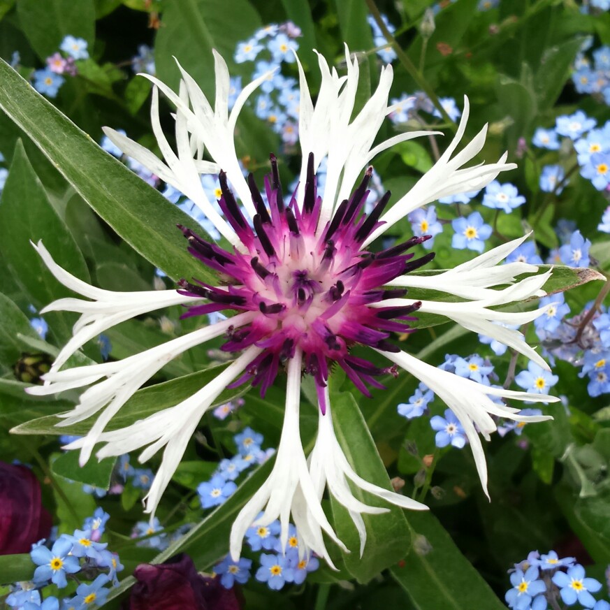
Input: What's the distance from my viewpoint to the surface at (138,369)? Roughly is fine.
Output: 4 in
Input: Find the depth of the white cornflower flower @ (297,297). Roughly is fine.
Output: 5 in
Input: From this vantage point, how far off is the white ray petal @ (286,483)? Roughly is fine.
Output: 4 in
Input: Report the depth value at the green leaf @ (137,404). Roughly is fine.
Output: 5 in
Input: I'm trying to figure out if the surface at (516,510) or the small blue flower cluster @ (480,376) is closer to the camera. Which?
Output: the small blue flower cluster @ (480,376)
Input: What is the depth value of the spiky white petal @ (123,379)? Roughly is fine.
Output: 4 in
